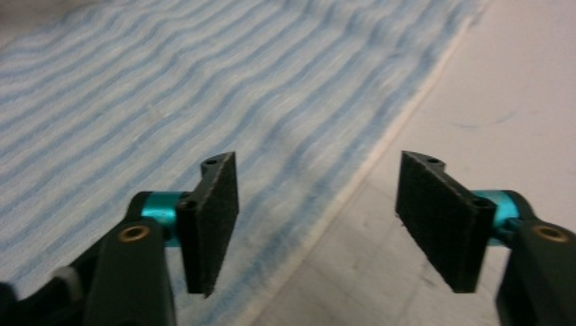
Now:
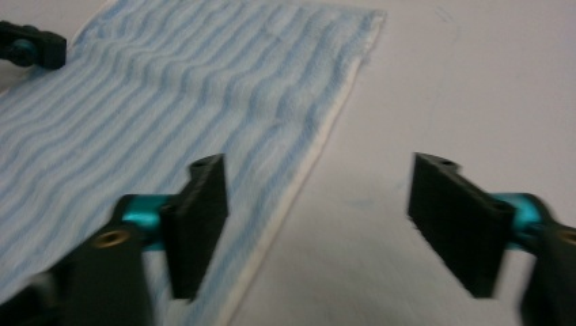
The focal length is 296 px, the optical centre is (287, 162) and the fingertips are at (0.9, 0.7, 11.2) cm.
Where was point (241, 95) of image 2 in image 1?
[364, 26]
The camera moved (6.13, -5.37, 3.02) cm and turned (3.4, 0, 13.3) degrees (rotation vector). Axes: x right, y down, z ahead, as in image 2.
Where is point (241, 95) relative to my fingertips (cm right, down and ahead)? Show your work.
Same point in image 1: (364, 26)
Lens distortion: small
With the camera's turn undone = (364, 26) rotated by (-3.4, 0, -13.3) degrees = (331, 33)
Parallax in x = 331 - 241 = 90 px
Pixels from centre = 331 - 287 = 44 px
Depth = (focal length * move right - pixels from centre * move ahead) / parallax = (296 * 6.13 - 44 * 3.02) / 90 = (1814.48 - 132.88) / 90 = 1681.6 / 90 = 18.7 cm
Right of the camera = (x - centre x) * depth / focal length = (241 - 287) * 18.7 / 296 = -2.9 cm
Down from the camera = (y - centre y) * depth / focal length = (95 - 162) * 18.7 / 296 = -4.2 cm
Offset = (right, down, depth) - fingertips = (-2.9, -4.2, 18.7) - (0.9, 0.7, 11.2) = (-3.8, -4.9, 7.5) cm
Between the fingers? no
